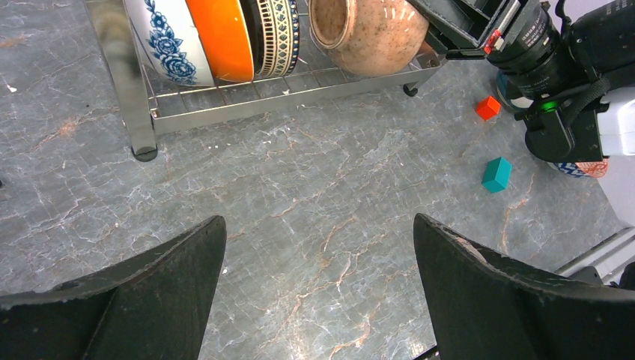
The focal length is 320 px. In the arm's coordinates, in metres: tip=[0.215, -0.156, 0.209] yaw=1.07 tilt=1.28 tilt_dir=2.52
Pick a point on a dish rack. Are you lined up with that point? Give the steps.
Dish rack: at (148, 110)
Going straight down, the gripper lands at: (243, 268)
Error right in the picture ≈ -0.098 m
Error up in the picture ≈ 0.108 m
Picture right, in the arm's axes = (cos(yaw), sin(yaw)) = (cos(1.07), sin(1.07)) = (0.480, 0.877)
Picture up, in the arm's axes = (-sin(yaw), cos(yaw)) = (-0.877, 0.480)
Move = error right × picture right + error up × picture up = -0.098 × (0.480, 0.877) + 0.108 × (-0.877, 0.480) = (-0.142, -0.034) m
New position = tip + move = (0.215, -0.156) + (-0.142, -0.034) = (0.073, -0.190) m
Distance to move = √((-0.142)² + (-0.034)²) = 0.146 m
Lined up (within 0.02 m)? 0.146 ≥ 0.02, so no
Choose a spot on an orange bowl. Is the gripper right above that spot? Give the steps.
Orange bowl: at (217, 14)
Going straight down, the gripper lands at: (243, 268)
Error right in the picture ≈ -0.057 m
Error up in the picture ≈ 0.173 m
Picture right, in the arm's axes = (cos(yaw), sin(yaw)) = (cos(1.07), sin(1.07)) = (0.480, 0.877)
Picture up, in the arm's axes = (-sin(yaw), cos(yaw)) = (-0.877, 0.480)
Move = error right × picture right + error up × picture up = -0.057 × (0.480, 0.877) + 0.173 × (-0.877, 0.480) = (-0.179, 0.033) m
New position = tip + move = (0.215, -0.156) + (-0.179, 0.033) = (0.036, -0.123) m
Distance to move = √((-0.179)² + 0.033²) = 0.182 m
Lined up (within 0.02 m)? 0.182 ≥ 0.02, so no
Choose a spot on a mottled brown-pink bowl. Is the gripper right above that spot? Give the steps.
Mottled brown-pink bowl: at (369, 31)
Going straight down, the gripper lands at: (243, 268)
Error right in the picture ≈ 0.064 m
Error up in the picture ≈ 0.180 m
Picture right, in the arm's axes = (cos(yaw), sin(yaw)) = (cos(1.07), sin(1.07)) = (0.480, 0.877)
Picture up, in the arm's axes = (-sin(yaw), cos(yaw)) = (-0.877, 0.480)
Move = error right × picture right + error up × picture up = 0.064 × (0.480, 0.877) + 0.180 × (-0.877, 0.480) = (-0.127, 0.143) m
New position = tip + move = (0.215, -0.156) + (-0.127, 0.143) = (0.088, -0.013) m
Distance to move = √((-0.127)² + 0.143²) = 0.191 m
Lined up (within 0.02 m)? 0.191 ≥ 0.02, so no
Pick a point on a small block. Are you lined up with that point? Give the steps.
Small block: at (496, 174)
Going straight down, the gripper lands at: (243, 268)
Error right in the picture ≈ 0.361 m
Error up in the picture ≈ 0.146 m
Picture right, in the arm's axes = (cos(yaw), sin(yaw)) = (cos(1.07), sin(1.07)) = (0.480, 0.877)
Picture up, in the arm's axes = (-sin(yaw), cos(yaw)) = (-0.877, 0.480)
Move = error right × picture right + error up × picture up = 0.361 × (0.480, 0.877) + 0.146 × (-0.877, 0.480) = (0.045, 0.387) m
New position = tip + move = (0.215, -0.156) + (0.045, 0.387) = (0.260, 0.231) m
Distance to move = √(0.045² + 0.387²) = 0.390 m
Lined up (within 0.02 m)? 0.390 ≥ 0.02, so no
